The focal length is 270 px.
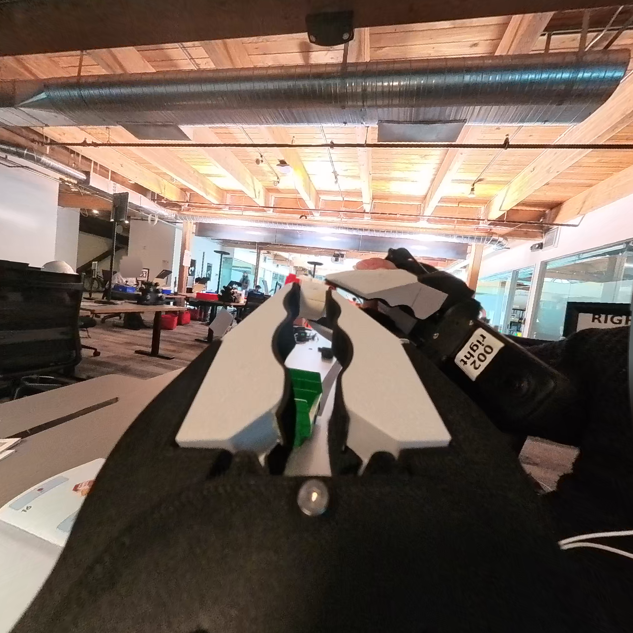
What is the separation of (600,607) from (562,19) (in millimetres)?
3510

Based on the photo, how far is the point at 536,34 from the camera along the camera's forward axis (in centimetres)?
187.4

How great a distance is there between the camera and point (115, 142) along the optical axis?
430.2 centimetres

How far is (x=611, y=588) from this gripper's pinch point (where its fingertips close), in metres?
0.279

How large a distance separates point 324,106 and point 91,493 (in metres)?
2.744

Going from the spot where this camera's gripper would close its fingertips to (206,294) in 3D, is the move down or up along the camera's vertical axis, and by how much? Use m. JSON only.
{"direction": "up", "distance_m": 0.376}

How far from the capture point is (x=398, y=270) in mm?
177

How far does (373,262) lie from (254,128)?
4.723 metres

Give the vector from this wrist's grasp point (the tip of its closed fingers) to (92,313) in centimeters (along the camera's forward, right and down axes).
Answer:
(219.4, -198.2, -1.0)

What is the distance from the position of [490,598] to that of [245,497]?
0.041m

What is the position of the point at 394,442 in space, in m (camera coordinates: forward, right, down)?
(0.064, 0.019, 0.030)

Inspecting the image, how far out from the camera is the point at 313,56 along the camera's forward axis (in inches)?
105.24

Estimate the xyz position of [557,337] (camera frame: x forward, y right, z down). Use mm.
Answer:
(4506, 4087, 355)

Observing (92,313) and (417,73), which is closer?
(417,73)

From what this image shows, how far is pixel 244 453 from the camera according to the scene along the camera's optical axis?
61 millimetres

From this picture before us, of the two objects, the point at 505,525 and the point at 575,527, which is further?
the point at 575,527

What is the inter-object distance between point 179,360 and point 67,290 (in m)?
1.912

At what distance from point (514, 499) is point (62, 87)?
4173 millimetres

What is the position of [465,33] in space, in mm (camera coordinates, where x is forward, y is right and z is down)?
(2267, 1268, -2419)

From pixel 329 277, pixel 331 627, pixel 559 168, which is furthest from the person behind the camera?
pixel 559 168

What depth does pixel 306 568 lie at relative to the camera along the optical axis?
0.137 ft

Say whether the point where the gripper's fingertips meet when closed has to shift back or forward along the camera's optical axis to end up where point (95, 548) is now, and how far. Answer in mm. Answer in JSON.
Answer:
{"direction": "back", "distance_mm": 105}

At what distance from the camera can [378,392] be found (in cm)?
7.6

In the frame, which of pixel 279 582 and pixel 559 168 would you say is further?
pixel 559 168

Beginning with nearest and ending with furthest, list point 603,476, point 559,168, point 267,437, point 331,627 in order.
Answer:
point 331,627
point 267,437
point 603,476
point 559,168

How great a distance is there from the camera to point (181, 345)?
4.330 metres

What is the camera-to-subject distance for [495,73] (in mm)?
1815
